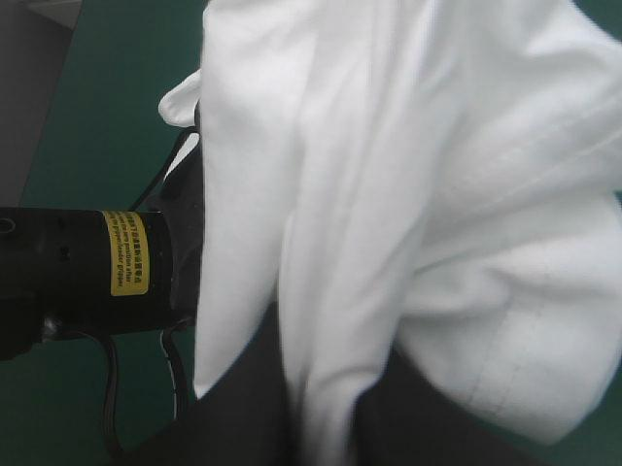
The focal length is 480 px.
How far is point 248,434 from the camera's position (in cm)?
6.6

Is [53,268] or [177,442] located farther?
[53,268]

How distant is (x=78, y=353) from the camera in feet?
1.765

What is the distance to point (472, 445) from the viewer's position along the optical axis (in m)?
0.063

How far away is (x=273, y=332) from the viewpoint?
0.097m

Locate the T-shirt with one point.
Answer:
[437,193]

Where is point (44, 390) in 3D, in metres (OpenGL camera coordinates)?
(-0.311, -0.212, -0.568)

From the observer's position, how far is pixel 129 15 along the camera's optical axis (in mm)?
609

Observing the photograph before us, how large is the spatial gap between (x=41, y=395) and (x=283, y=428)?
2.027 ft

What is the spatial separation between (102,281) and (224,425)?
183 mm

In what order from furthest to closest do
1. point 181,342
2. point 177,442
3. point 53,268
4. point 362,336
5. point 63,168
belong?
point 63,168, point 181,342, point 53,268, point 362,336, point 177,442

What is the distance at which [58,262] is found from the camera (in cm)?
22.2

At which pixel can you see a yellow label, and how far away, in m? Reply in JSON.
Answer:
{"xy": [126, 252], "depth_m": 0.237}

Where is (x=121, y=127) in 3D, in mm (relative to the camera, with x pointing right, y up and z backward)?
(-221, 98, -568)

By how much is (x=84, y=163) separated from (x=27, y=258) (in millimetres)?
429

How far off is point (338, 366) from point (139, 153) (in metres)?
0.496

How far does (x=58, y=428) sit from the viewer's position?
0.534 meters

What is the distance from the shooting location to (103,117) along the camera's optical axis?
0.600 m

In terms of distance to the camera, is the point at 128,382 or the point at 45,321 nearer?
the point at 45,321
